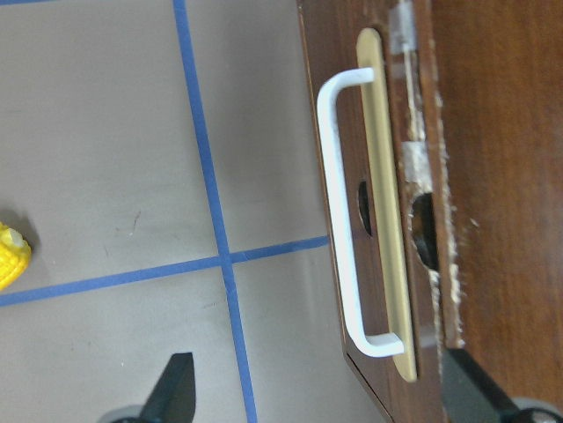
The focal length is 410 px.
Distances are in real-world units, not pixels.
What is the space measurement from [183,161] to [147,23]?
4.60 inches

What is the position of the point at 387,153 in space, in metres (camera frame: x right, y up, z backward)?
(0.055, 0.031, -0.216)

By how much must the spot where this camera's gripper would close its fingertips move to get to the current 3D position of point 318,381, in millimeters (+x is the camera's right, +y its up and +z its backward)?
(23, -114, -257)

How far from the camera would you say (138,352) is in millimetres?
378

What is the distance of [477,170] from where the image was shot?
182mm

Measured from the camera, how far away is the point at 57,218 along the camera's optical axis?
1.142 feet

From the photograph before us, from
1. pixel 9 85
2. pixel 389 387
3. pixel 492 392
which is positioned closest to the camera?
pixel 492 392

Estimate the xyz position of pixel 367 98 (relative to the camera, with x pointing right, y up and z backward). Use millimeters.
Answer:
(47, 64, -228)

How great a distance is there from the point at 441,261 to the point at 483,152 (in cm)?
5.3

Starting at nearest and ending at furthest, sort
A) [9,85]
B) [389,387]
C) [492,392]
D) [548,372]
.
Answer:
[492,392]
[548,372]
[389,387]
[9,85]

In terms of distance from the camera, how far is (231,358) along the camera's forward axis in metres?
0.396

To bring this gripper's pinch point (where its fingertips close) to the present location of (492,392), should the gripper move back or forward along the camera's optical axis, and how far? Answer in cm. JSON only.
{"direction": "back", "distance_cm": 4.6}

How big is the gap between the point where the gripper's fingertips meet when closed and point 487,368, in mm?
96

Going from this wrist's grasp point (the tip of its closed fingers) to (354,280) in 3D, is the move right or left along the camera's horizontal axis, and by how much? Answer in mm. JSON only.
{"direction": "right", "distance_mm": 29}

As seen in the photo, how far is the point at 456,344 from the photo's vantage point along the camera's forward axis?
194 millimetres

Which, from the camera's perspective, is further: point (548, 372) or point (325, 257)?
point (325, 257)

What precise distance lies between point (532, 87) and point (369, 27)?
0.290 ft

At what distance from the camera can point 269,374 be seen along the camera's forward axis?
40.6 centimetres

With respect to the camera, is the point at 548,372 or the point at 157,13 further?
the point at 157,13

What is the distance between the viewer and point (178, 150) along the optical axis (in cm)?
35.8

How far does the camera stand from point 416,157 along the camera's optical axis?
194 mm

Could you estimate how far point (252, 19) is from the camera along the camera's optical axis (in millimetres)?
354

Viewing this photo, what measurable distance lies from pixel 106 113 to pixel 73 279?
0.483 feet

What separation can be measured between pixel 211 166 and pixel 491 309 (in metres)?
0.252

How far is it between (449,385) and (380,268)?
12.0 cm

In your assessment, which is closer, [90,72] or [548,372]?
[548,372]

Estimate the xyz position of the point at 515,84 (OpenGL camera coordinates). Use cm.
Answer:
(10.2, 5.7, -17.9)
